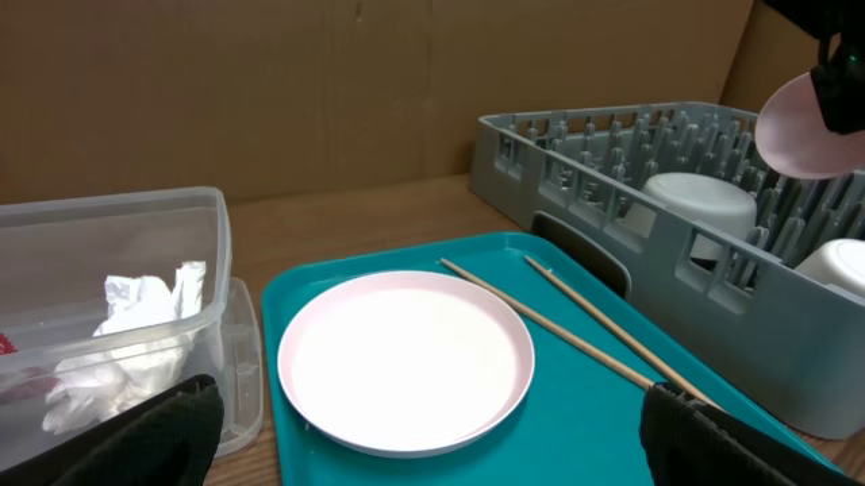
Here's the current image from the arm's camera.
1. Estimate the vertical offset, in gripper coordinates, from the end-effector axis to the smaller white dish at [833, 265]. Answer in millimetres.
67 millimetres down
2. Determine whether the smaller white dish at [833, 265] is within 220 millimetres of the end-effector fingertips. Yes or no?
No
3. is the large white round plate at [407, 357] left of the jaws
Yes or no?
Yes
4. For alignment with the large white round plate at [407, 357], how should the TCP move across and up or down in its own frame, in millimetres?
20 millimetres left and 154 millimetres down
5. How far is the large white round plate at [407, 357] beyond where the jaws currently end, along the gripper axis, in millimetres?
Approx. 195 millimetres
